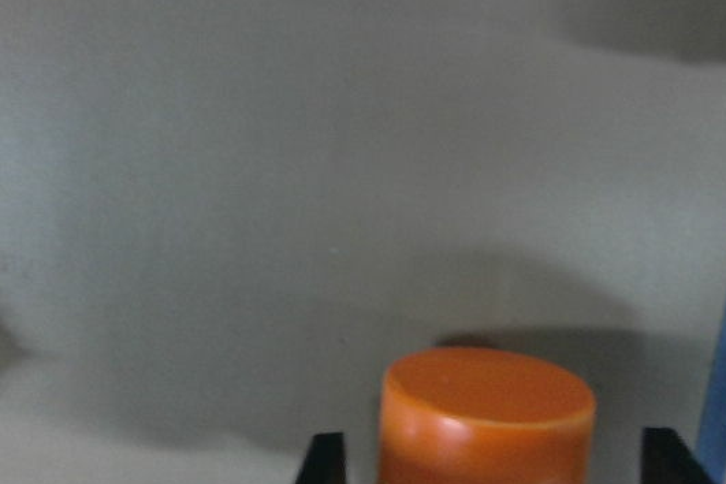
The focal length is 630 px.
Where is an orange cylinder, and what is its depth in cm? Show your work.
Location: (484, 427)
Edges: (380, 448), (587, 463)
Size in pixels = √((587 - 380)² + (463 - 448)²) = 208 px
Real size ≈ 4.4 cm
Depth = focal length × real size / size in pixels = 630 × 4.4 / 208 = 13.3 cm
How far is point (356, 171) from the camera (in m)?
0.155
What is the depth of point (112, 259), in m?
0.153
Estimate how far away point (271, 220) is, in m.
0.155
